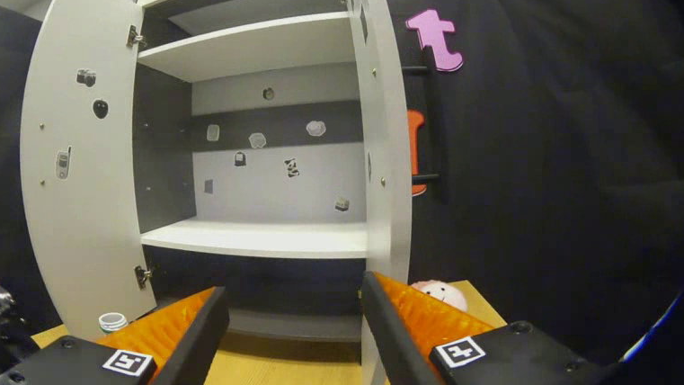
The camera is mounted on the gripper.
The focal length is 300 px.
Please report the distance between the lens and pixel [301, 156].
[A] 76 centimeters
[B] 130 centimeters
A
Please report the distance between the lens and pixel [397, 202].
[A] 22 centimeters
[B] 8 centimeters
[C] 13 centimeters
[D] 37 centimeters
A
Please report the distance between the lens and pixel [42, 217].
[A] 41 centimeters
[B] 25 centimeters
B
Please report the distance between the lens and pixel [302, 28].
[A] 45 centimeters
[B] 72 centimeters
[C] 29 centimeters
[D] 115 centimeters
A
